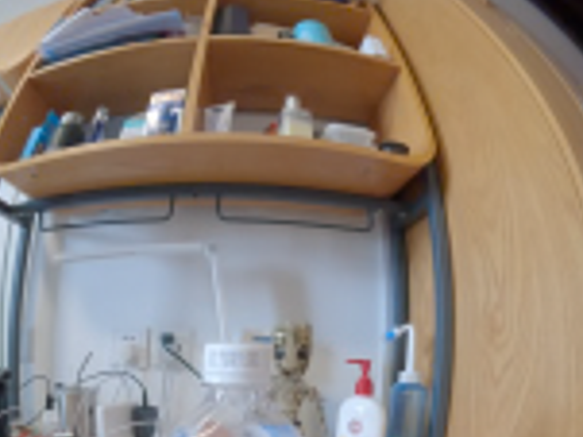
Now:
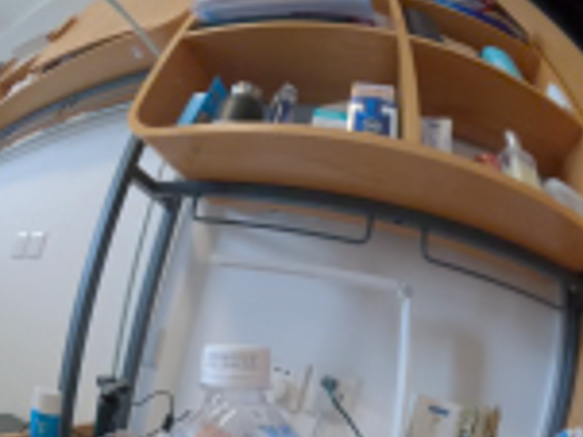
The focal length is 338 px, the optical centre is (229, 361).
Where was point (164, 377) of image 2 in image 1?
[39, 365]
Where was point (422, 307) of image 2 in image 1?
[235, 260]
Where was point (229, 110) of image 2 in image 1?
[58, 138]
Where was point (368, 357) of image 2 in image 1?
[195, 310]
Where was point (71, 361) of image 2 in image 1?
out of view
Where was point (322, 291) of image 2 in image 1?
[149, 266]
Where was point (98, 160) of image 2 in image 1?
out of view
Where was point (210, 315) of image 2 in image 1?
[66, 305]
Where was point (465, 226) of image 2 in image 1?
[257, 185]
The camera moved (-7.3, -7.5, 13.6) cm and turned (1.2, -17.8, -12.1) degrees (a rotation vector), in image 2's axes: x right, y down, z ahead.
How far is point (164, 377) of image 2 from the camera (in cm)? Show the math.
In image 1: (39, 365)
Lens distortion: too large to triangulate
Depth by eye ≈ 67.8 cm
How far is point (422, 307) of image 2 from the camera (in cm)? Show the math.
In image 1: (235, 260)
Lens distortion: too large to triangulate
Depth by eye ≈ 51.6 cm
